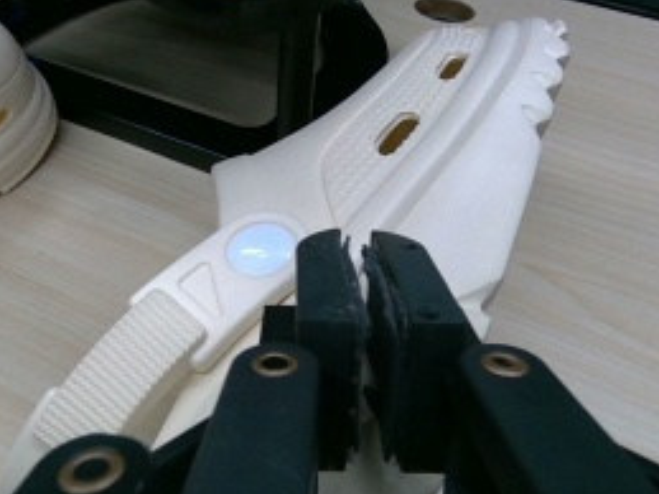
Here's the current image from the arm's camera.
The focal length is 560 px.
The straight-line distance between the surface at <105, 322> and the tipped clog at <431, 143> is 14.5 cm.
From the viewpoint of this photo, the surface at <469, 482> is 7.2 cm away.
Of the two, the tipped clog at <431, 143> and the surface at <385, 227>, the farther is the tipped clog at <431, 143>.
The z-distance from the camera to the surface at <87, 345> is 20.8 cm.
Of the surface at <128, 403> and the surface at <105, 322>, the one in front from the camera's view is the surface at <128, 403>.
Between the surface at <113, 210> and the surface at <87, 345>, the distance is 7.5 cm.
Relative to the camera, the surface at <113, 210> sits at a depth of 25.8 cm.
